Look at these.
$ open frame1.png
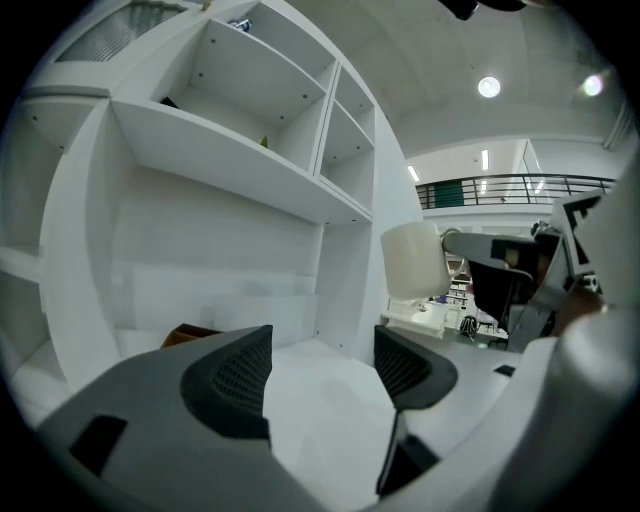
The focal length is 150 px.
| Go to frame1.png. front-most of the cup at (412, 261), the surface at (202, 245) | The cup at (412, 261) |
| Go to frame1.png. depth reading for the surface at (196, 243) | 35.7 centimeters |
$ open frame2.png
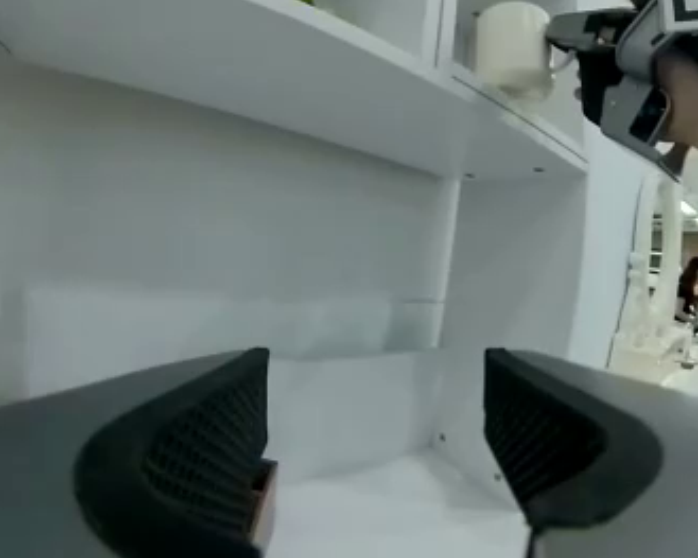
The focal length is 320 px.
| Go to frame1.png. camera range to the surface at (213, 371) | 3.9 centimeters |
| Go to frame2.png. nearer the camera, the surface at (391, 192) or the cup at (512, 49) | The cup at (512, 49) |
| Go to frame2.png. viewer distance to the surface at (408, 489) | 47.6 centimeters |
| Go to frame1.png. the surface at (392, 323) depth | 107.6 centimeters |
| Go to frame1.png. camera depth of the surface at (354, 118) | 61.3 centimeters |
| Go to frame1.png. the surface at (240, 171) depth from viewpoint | 28.2 centimeters |
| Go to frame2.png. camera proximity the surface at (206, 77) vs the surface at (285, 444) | The surface at (206, 77) |
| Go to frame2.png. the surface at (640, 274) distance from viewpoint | 94.9 centimeters |
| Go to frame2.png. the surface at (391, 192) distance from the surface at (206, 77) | 33.3 centimeters |
